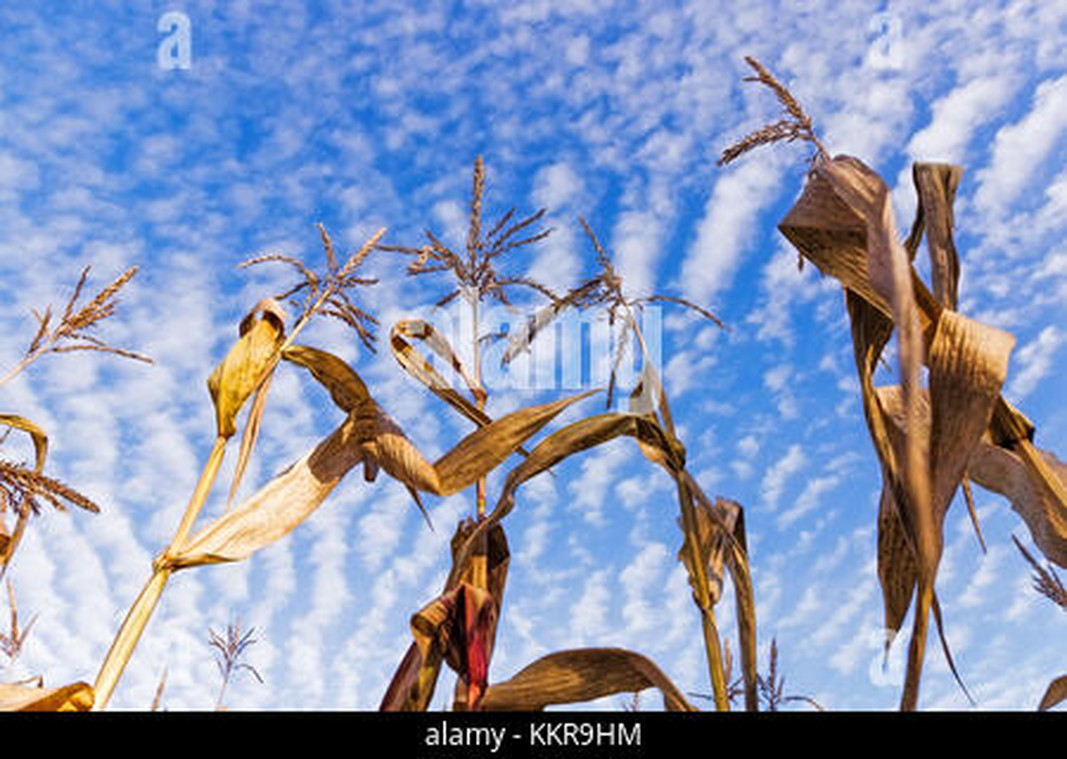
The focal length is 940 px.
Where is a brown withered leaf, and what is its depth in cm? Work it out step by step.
Position in the image: (347, 456)
Opposite edges: (171, 560), (584, 394)
Size in the image = sqrt((584 - 171)**2 + (560 - 394)**2) = 445 px
Real size ~ 59.8 cm
Depth = focal length * real size / size in the image = 940 * 59.8 / 445 = 126.3 cm
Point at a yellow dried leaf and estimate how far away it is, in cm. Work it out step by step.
Position in the image: (582, 681)
Opposite edges: (489, 689), (665, 674)
Size in the image = sqrt((665 - 489)**2 + (689 - 674)**2) = 177 px
Real size ~ 19.5 cm
Depth = focal length * real size / size in the image = 940 * 19.5 / 177 = 103.6 cm
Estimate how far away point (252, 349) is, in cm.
135.8
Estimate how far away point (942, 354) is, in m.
0.942
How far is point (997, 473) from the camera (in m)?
1.155
